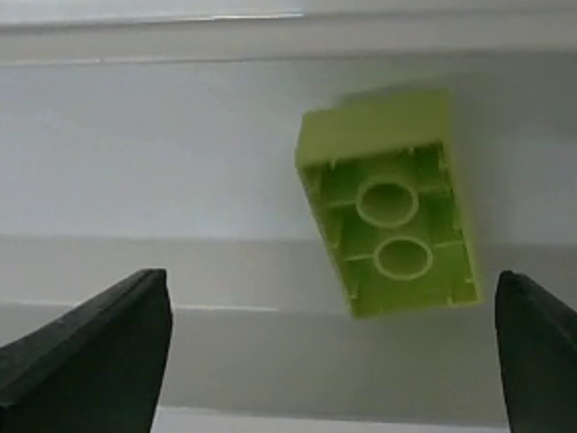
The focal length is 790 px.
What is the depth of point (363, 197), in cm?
16.7
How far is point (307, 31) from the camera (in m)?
0.179
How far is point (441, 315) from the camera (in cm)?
20.2
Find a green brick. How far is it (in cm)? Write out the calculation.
Position in the image: (375, 157)
Opposite edges: (367, 98), (402, 310)
Size in the image = sqrt((402 - 367)**2 + (310 - 98)**2) = 215 px
True size ~ 4.8 cm
Distance from the camera = focal length * true size / size in the image = 790 * 4.8 / 215 = 17.6 cm
